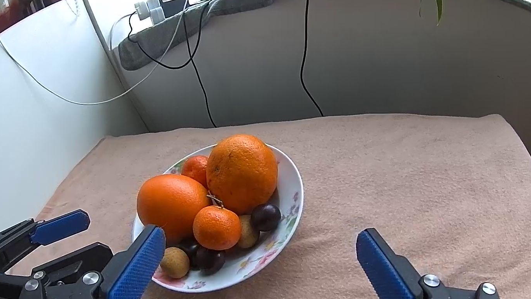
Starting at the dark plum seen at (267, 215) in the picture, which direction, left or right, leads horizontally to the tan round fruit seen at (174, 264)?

left

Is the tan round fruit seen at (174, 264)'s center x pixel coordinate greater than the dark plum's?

no

